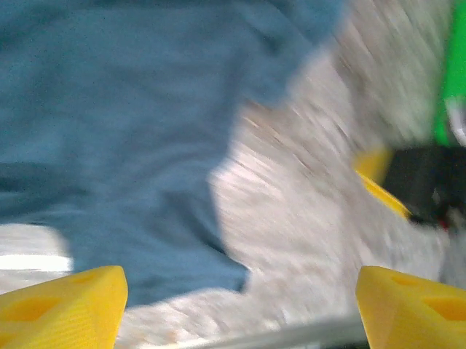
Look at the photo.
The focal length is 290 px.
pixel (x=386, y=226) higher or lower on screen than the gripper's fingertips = Higher
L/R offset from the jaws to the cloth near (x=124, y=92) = Left 10.0 centimetres
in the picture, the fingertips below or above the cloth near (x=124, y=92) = Below
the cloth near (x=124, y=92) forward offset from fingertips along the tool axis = 18.1 centimetres
